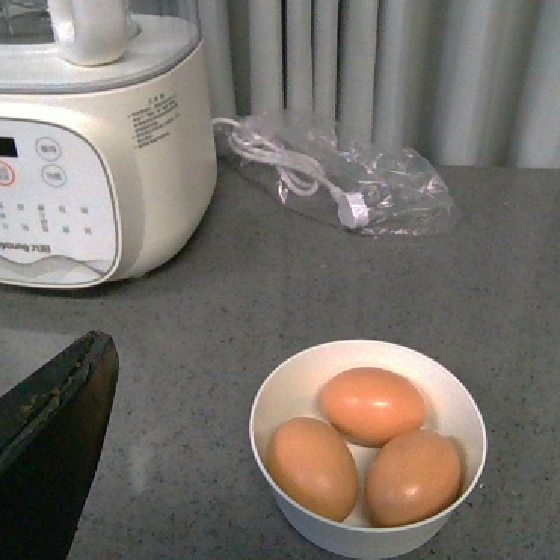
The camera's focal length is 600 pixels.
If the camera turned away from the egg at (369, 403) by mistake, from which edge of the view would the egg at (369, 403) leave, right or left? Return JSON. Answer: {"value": "right"}
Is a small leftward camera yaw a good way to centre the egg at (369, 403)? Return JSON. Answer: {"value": "no"}
